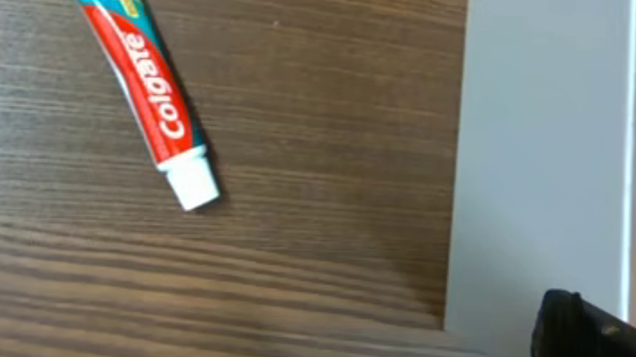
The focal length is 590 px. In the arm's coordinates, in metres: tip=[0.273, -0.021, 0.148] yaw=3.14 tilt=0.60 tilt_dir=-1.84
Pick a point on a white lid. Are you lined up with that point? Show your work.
White lid: at (190, 173)
Spot straight below the gripper: (189, 231)
Offset right in the picture ≈ -0.001 m
Offset up in the picture ≈ 0.025 m
Picture right, in the arm's axes = (cos(yaw), sin(yaw)) = (cos(3.14), sin(3.14)) = (-1.000, 0.002)
Picture up, in the arm's axes = (-sin(yaw), cos(yaw)) = (-0.002, -1.000)
Move = offset right * picture right + offset up * picture up = -0.001 * (-1.000, 0.002) + 0.025 * (-0.002, -1.000) = (0.001, -0.025) m
New position = tip + move = (0.273, -0.021) + (0.001, -0.025) = (0.274, -0.046) m
Length of the move = sqrt(0.001^2 + (-0.025)^2) = 0.025 m
Lined up (within 0.02 m)? 0.025 >= 0.02, so no
